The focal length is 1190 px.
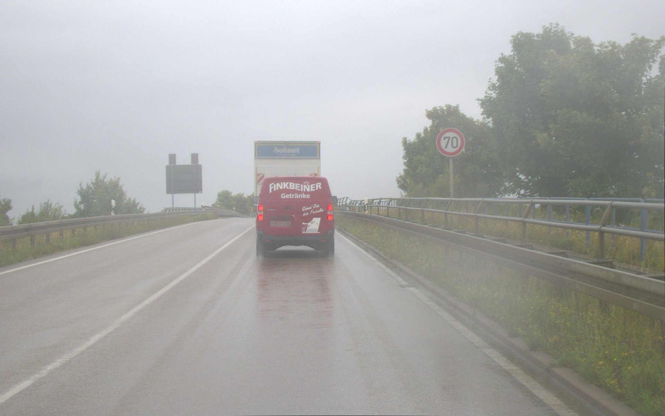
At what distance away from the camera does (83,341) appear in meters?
12.0

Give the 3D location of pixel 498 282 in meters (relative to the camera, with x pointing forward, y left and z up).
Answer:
(16.01, -2.27, -1.05)

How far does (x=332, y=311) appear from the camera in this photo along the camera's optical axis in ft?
88.2

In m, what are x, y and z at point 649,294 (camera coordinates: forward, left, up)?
(9.55, -2.57, -0.72)

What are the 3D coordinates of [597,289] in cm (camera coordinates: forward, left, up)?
(1093, -246, -78)

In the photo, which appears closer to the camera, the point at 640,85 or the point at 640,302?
the point at 640,302

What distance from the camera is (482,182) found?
6047cm

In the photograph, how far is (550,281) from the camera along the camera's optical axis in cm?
1467

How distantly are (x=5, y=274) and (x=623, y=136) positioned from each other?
1726 cm

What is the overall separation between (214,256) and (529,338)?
1675cm

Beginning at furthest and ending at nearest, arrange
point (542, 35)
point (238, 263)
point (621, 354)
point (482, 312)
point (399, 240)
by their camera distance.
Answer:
point (542, 35), point (399, 240), point (238, 263), point (482, 312), point (621, 354)

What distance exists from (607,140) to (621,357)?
76.1 feet

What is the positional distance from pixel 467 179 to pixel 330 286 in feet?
115

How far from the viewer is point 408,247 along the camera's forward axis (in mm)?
25593

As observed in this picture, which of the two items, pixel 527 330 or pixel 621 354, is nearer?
pixel 621 354

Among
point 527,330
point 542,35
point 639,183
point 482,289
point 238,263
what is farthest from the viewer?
point 542,35

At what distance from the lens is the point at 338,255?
88.3ft

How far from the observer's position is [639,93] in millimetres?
32557

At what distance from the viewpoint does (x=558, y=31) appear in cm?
4332

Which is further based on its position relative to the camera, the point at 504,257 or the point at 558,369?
the point at 504,257

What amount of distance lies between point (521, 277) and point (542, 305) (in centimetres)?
416

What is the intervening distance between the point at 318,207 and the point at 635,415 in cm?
1944

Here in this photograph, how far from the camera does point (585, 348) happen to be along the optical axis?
379 inches
